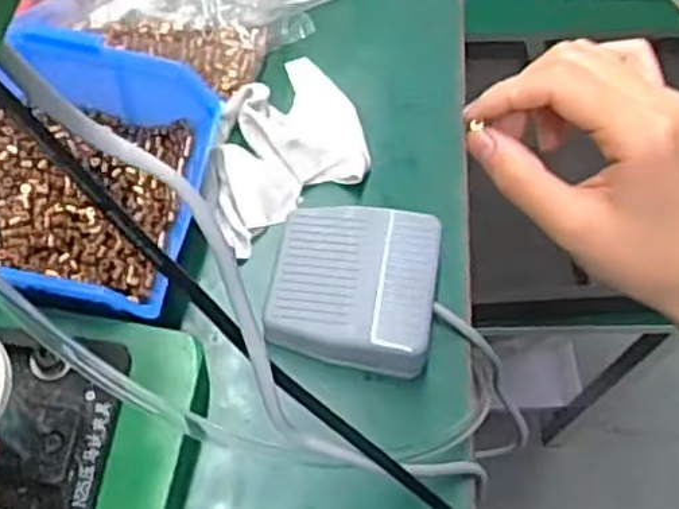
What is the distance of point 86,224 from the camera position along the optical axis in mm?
390

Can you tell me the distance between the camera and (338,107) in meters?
0.463

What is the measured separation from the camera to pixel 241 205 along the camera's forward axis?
1.393 ft

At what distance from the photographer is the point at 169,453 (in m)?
0.324

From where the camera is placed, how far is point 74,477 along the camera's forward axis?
0.307 meters

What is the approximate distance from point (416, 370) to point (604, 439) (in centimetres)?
75.1

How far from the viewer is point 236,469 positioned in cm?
36.4

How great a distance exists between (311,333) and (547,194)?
13.8cm

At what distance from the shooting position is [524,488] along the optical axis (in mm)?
1160

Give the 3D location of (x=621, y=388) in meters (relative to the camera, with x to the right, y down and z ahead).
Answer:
(0.350, 0.166, 1.000)

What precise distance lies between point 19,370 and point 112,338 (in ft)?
0.129

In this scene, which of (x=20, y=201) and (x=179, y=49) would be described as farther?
(x=179, y=49)

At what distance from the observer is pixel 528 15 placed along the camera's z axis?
103.5 cm

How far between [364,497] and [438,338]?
0.290 feet

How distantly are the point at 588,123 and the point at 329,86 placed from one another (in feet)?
0.697

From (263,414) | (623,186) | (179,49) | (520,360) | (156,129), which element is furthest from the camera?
(520,360)

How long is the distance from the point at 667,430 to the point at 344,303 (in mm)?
728

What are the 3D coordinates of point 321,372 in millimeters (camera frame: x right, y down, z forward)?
(-9, 59, 396)

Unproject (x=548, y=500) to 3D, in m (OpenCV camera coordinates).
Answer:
(0.298, 0.350, 1.144)

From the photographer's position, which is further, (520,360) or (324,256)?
(520,360)

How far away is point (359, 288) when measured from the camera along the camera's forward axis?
384mm

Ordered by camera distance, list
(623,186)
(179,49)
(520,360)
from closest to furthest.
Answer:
(623,186) < (179,49) < (520,360)

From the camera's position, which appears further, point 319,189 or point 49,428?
point 319,189
